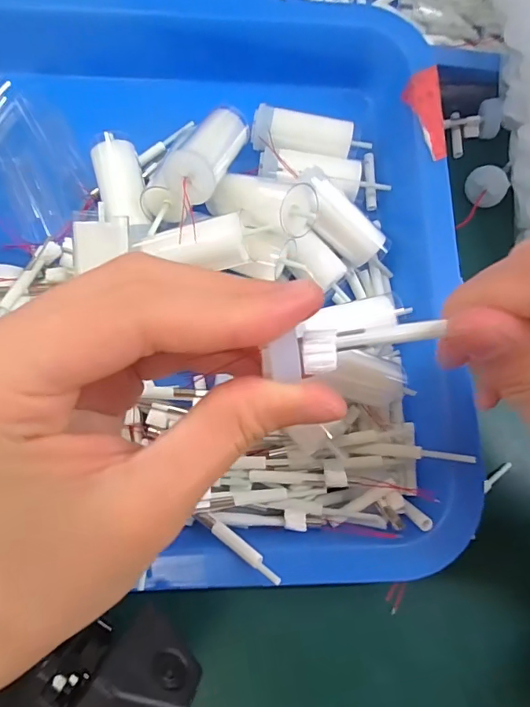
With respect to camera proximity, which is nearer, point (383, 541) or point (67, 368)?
point (67, 368)

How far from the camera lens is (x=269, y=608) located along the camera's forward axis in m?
0.20

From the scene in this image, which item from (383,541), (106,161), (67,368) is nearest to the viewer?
(67,368)

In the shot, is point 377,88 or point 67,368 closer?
point 67,368

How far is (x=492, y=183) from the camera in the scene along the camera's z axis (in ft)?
0.82

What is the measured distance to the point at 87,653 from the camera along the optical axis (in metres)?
0.15

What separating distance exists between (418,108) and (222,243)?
121 millimetres

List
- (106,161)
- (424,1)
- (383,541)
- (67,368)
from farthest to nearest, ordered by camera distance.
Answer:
(424,1), (106,161), (383,541), (67,368)

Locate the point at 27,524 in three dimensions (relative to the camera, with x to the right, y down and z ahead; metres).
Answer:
(-0.050, 0.036, 0.099)

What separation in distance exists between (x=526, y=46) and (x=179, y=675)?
0.983 ft

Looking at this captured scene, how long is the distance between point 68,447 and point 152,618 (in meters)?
0.08

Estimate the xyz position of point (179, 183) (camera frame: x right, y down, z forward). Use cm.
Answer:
(-3.4, -6.7, 18.4)

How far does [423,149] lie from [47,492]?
0.681 feet

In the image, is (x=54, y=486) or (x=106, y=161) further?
(x=106, y=161)

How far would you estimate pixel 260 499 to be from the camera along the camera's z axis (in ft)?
0.60

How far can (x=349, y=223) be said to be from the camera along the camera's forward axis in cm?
20.8

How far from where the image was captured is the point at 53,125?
225mm

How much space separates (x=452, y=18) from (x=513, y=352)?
27.4cm

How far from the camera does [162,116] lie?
9.80 inches

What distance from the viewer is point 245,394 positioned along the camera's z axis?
0.11 meters

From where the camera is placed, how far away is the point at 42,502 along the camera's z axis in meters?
0.10

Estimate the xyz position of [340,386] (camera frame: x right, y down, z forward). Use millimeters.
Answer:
(31, 14, 190)

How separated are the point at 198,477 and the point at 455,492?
11.6 centimetres
